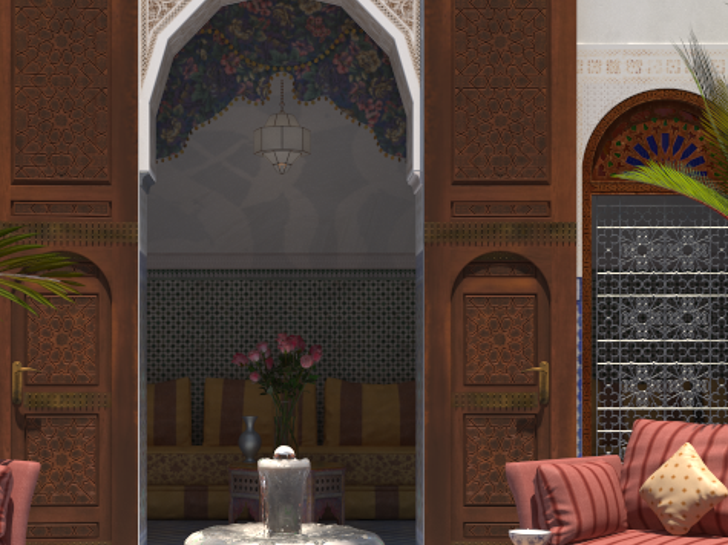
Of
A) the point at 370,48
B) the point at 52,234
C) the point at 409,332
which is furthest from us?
the point at 409,332

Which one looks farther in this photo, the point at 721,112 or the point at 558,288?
the point at 558,288

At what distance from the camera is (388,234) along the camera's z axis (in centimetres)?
750

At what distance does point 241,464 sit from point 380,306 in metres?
1.69

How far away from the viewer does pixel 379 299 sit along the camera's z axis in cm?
747

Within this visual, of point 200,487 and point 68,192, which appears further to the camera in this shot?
point 200,487

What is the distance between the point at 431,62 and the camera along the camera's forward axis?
5.16 metres

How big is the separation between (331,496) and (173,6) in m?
2.22

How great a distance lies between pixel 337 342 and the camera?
7.43 meters

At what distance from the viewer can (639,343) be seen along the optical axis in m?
7.53

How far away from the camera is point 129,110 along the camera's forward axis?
5079 millimetres

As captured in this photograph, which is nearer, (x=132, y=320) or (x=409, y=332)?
(x=132, y=320)

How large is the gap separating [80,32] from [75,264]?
34.3 inches

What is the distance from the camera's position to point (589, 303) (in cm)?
519

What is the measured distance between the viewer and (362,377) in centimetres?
743

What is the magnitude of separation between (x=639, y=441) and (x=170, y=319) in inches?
142

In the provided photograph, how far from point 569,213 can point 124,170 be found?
168cm

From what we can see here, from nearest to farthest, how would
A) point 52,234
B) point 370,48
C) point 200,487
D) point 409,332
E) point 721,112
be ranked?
point 721,112 → point 52,234 → point 370,48 → point 200,487 → point 409,332

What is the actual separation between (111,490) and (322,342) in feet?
8.52

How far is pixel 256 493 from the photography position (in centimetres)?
585

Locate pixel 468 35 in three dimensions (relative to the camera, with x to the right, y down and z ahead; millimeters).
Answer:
(388, -886, 5188)

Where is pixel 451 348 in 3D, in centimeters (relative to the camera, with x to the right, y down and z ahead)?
(33, 29, 509)

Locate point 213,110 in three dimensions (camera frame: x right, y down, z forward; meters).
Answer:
(-0.61, -0.65, 5.45)
